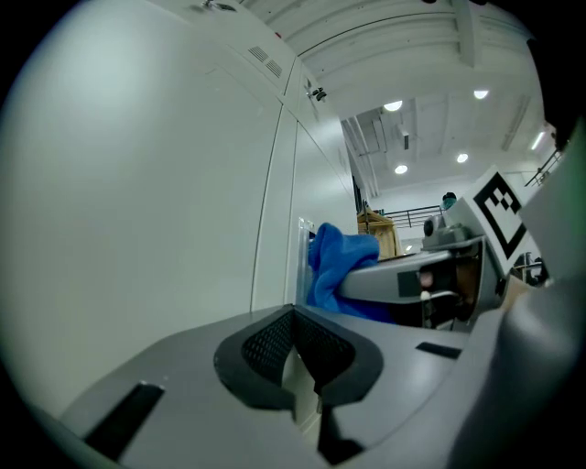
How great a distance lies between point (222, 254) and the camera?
0.228 ft

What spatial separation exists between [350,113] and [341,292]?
1.75 m

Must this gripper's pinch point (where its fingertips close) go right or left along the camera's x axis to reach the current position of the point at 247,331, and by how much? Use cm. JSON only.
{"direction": "left", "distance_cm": 3.3}

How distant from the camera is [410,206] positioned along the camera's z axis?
4.52 m

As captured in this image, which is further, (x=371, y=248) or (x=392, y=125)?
(x=392, y=125)

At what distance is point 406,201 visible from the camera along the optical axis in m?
4.64

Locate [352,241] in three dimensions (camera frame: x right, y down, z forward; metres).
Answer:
(0.058, 0.005, 0.125)

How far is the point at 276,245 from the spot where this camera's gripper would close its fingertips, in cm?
5.1

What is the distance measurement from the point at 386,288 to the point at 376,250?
0.05 meters

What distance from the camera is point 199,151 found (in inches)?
2.42

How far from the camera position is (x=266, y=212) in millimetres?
100

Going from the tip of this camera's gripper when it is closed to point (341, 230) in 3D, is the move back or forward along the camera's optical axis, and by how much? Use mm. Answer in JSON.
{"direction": "forward", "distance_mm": 135}

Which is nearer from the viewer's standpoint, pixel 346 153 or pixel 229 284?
pixel 229 284

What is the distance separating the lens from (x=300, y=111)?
0.18m

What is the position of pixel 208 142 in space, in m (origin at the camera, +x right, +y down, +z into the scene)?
(-0.050, -0.056, 0.066)

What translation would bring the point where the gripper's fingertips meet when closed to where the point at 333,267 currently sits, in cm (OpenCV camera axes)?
(2.7, -2.6, 0.2)

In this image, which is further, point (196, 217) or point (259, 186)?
point (259, 186)

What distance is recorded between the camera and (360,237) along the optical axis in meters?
0.13

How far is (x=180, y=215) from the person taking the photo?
54 mm

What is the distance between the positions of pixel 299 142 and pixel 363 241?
14.2 cm

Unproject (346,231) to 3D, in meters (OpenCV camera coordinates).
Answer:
(0.110, -0.009, 0.269)

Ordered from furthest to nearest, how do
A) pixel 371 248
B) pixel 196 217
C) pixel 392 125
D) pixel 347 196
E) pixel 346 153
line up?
pixel 392 125 > pixel 346 153 > pixel 347 196 > pixel 371 248 > pixel 196 217

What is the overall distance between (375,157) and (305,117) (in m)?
5.98

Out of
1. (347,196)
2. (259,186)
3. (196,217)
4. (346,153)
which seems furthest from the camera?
(346,153)

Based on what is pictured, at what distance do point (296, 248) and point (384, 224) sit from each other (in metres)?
1.30

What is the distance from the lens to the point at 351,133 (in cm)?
357.8

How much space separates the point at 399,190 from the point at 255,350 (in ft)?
23.17
